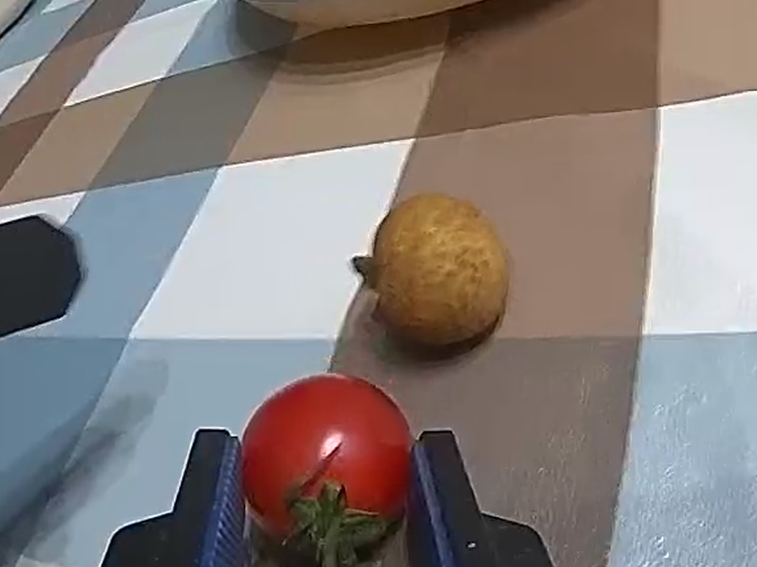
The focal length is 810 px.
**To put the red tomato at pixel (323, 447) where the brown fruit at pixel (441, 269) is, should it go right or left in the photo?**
right

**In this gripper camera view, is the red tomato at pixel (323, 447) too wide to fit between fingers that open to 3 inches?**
no

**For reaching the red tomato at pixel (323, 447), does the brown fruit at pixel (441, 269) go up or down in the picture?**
down

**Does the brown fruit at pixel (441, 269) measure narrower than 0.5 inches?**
no

